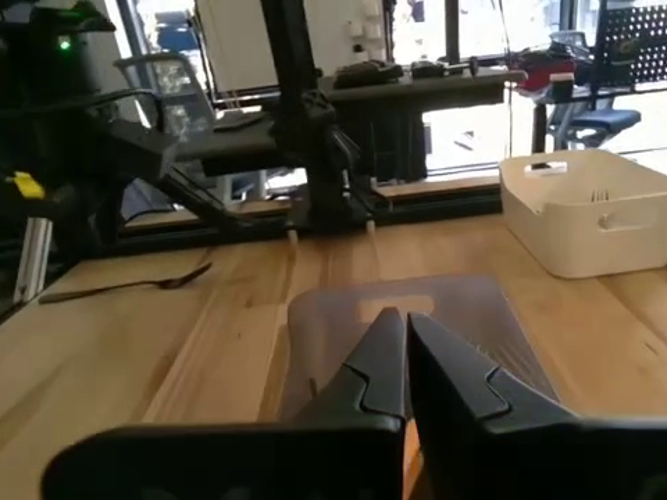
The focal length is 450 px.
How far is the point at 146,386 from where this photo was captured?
1.235 ft

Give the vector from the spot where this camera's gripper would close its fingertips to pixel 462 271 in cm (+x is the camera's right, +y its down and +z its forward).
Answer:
(11.9, 0.4, 36.8)

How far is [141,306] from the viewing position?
0.511 m

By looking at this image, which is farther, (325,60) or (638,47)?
(325,60)

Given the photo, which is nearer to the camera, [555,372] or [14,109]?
[555,372]

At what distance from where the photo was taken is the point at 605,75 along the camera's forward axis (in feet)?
6.314

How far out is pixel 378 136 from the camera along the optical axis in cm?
110.2

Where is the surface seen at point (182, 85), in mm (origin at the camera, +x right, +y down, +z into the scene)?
(-654, -721, 2026)

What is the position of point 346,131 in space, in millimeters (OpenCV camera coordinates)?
(31, -259, 985)

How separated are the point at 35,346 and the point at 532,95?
7.881ft

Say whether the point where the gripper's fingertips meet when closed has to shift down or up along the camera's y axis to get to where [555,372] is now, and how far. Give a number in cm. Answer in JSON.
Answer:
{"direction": "down", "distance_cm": 7.2}

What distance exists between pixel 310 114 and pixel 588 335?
1.287ft

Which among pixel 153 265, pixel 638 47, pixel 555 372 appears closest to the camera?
pixel 555 372

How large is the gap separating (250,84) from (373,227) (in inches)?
102.45

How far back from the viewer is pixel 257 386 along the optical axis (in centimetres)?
35.5

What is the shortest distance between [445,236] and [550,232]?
16.0 cm

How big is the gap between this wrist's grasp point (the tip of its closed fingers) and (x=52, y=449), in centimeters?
32.9

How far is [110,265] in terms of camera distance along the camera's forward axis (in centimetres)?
63.1

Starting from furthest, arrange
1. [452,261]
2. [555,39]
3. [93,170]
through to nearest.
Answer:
[555,39]
[452,261]
[93,170]

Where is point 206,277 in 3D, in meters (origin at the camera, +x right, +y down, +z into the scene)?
(-0.151, 0.032, 0.556)

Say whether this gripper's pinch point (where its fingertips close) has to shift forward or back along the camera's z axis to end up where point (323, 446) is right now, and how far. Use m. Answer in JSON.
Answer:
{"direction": "back", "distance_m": 0.073}

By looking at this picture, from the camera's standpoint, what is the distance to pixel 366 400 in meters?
0.062

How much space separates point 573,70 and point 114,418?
2.396 metres

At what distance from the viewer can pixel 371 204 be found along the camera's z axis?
63.8 cm

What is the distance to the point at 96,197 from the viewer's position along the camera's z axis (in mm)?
396

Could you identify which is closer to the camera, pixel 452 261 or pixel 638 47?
pixel 452 261

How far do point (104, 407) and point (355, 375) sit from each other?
0.356 metres
